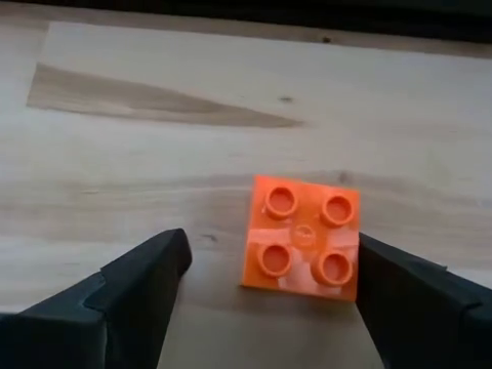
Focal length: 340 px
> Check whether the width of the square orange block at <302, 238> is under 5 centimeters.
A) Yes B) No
A) Yes
